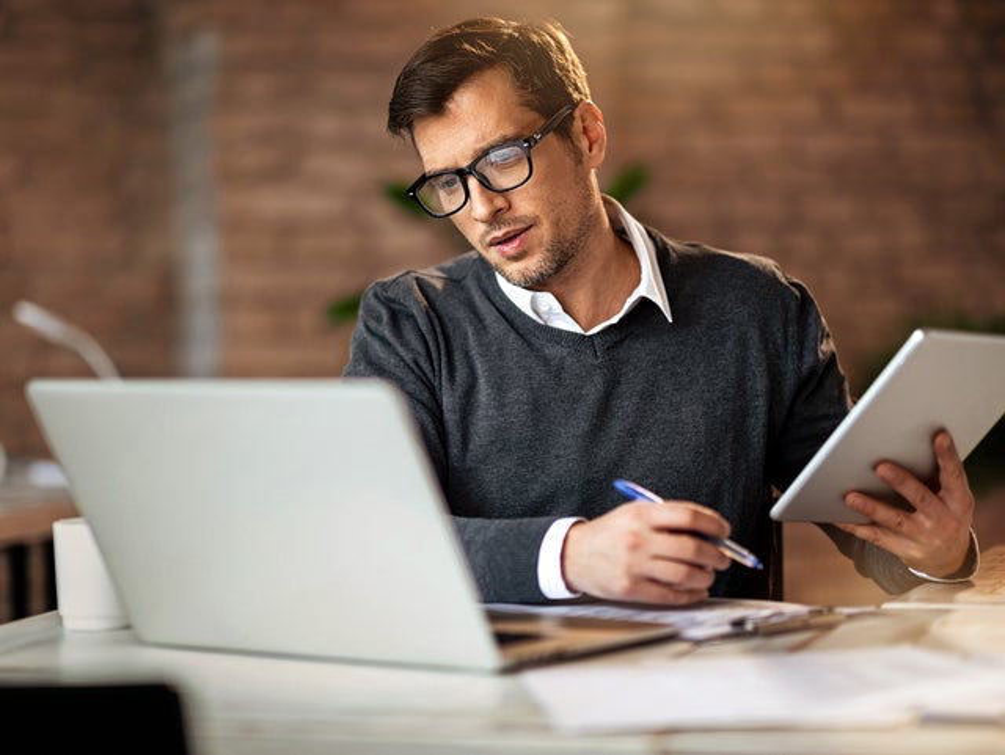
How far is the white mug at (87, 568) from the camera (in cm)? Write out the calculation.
Endpoints: (59, 520), (98, 631)
Physical span ~ 10.8 cm
Span in pixels = sqrt((98 - 59)**2 + (631 - 520)**2) = 118 px
Focal length ~ 1440 px
Depth = focal length * physical span / span in pixels = 1440 * 10.8 / 118 = 131.8 cm
